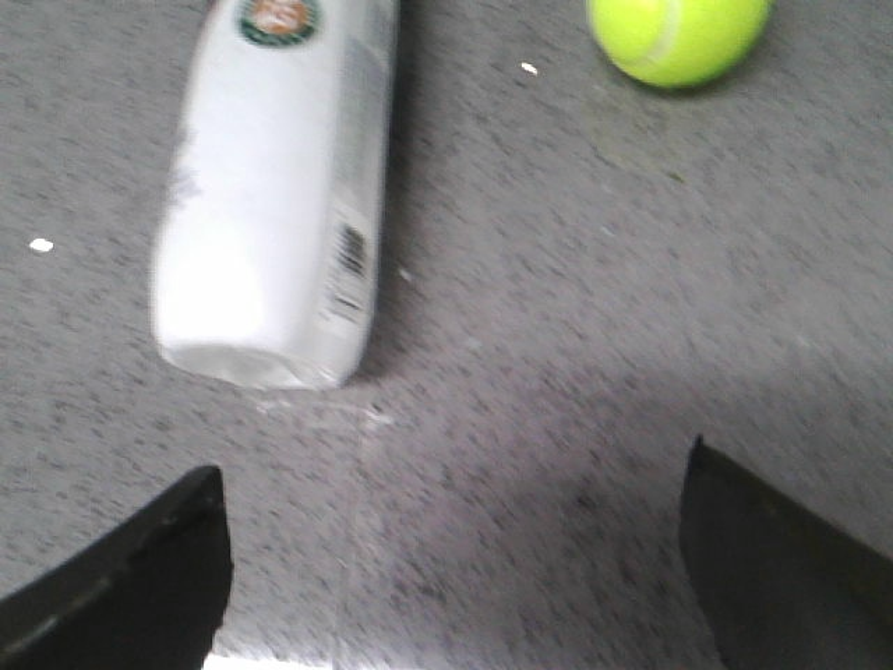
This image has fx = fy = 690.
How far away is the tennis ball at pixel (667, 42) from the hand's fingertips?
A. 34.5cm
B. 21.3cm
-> B.
